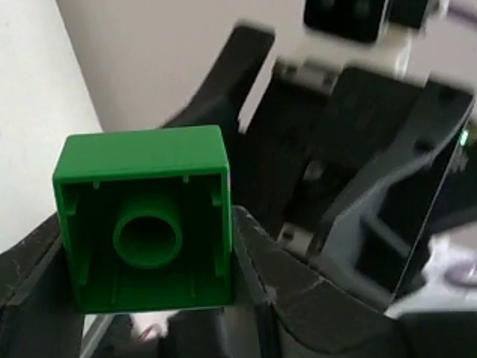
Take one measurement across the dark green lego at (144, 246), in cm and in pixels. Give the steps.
Physical size: about 3.7 cm
Endpoints: (138, 132), (148, 310)
Size in the image = sqrt((148 - 138)^2 + (310 - 132)^2) = 178 px
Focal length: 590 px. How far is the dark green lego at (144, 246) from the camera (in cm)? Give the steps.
Depth = focal length * physical size / size in the image = 590 * 3.7 / 178 = 12.3 cm
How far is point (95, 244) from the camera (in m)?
0.13
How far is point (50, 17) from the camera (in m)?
0.72
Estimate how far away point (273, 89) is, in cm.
30.6
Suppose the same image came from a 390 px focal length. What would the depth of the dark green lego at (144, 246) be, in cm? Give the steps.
Depth = focal length * physical size / size in the image = 390 * 3.7 / 178 = 8.1 cm
